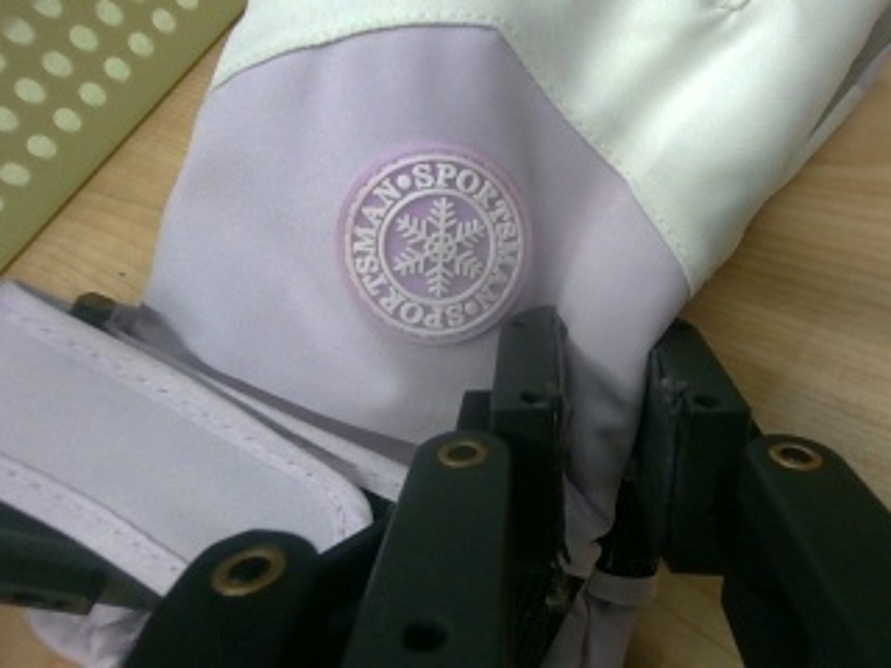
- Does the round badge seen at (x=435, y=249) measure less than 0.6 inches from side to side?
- No.
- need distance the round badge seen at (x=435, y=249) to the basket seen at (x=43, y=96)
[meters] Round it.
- 0.25 meters.
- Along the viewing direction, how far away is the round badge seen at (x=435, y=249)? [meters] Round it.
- 0.09 meters.
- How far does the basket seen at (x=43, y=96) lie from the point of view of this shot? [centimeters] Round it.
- 24 centimeters.
